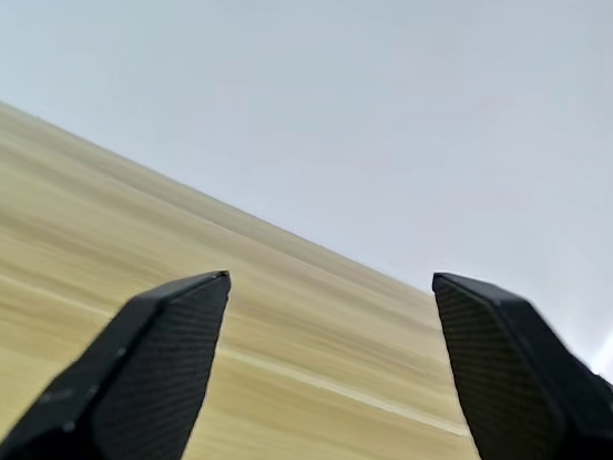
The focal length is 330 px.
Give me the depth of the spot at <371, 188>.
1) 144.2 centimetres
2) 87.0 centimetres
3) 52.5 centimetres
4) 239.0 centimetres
3) 52.5 centimetres

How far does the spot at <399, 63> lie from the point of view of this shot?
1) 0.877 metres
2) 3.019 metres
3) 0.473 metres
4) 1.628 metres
3) 0.473 metres

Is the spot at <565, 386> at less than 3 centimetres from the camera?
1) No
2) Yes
1) No

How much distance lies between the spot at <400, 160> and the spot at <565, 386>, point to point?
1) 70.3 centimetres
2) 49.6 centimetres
2) 49.6 centimetres

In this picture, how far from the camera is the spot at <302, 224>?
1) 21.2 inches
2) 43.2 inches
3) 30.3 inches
1) 21.2 inches

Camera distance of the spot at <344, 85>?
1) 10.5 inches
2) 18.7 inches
2) 18.7 inches

